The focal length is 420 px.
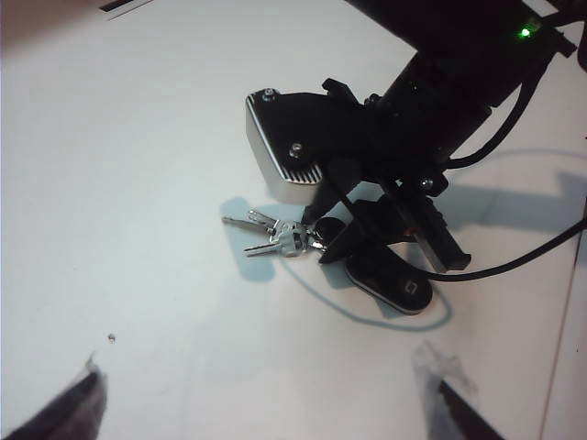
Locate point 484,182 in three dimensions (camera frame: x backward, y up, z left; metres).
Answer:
(-0.393, 0.036, -0.173)

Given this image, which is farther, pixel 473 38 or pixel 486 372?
pixel 486 372

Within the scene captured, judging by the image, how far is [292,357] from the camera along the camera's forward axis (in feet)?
0.881

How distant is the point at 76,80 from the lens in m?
0.406

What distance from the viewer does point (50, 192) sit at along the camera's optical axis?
323 mm

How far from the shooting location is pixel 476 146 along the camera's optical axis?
0.422m

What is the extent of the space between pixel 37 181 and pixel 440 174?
0.300 meters

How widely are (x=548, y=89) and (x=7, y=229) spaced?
1.894 ft

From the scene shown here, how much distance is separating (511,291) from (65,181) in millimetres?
359

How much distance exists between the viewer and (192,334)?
0.270 meters

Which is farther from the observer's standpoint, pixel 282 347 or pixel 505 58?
pixel 282 347

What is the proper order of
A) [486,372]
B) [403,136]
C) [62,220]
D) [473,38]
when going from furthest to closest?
[62,220] → [486,372] → [403,136] → [473,38]

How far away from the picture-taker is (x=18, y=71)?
40.3cm

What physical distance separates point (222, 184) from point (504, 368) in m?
0.252

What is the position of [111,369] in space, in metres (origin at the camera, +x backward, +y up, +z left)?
(-0.250, -0.089, 0.114)

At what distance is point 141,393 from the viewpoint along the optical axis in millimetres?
245

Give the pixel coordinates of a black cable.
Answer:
(515, 263)

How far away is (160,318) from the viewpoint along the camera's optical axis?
273mm

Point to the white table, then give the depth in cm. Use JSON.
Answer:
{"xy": [138, 183], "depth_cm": 33.9}
